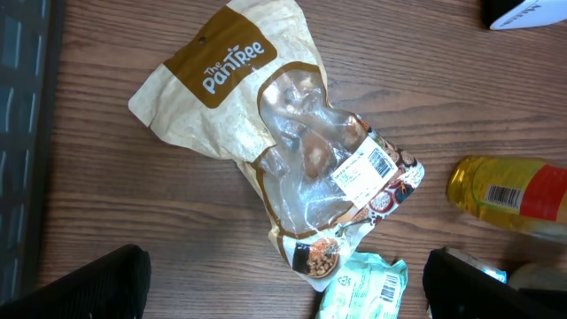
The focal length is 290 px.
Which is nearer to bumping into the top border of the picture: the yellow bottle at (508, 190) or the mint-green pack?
the yellow bottle
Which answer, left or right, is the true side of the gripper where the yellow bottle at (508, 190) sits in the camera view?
right
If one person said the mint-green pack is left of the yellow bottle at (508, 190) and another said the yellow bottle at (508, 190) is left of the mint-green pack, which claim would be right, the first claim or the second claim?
the first claim
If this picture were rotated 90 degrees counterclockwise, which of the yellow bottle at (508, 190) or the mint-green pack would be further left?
the yellow bottle
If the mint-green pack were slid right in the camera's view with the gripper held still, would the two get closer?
no
